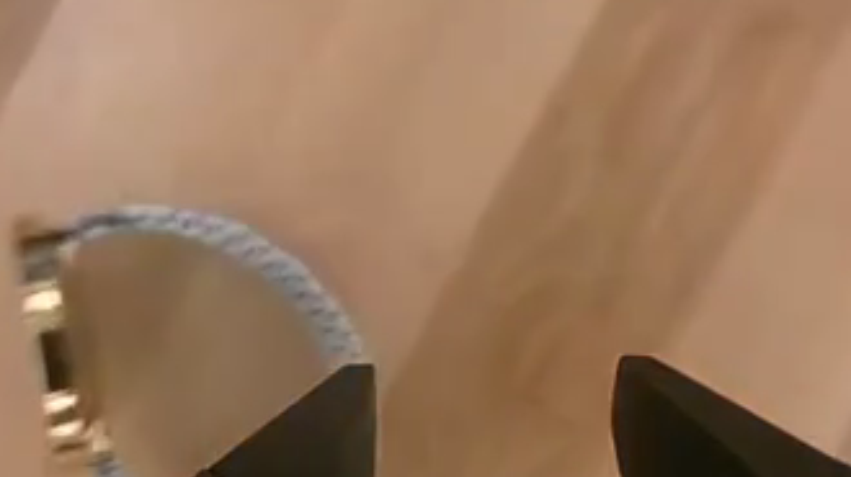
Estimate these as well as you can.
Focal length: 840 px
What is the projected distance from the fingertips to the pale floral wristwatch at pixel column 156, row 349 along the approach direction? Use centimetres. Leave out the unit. 4.3
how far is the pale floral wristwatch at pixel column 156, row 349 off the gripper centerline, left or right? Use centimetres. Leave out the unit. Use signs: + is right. -6.1
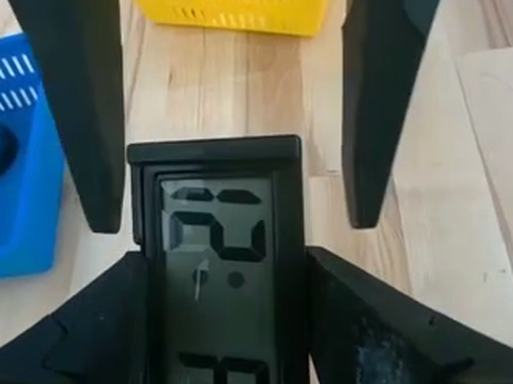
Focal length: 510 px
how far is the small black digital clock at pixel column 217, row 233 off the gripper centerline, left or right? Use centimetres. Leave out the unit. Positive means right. -0.3
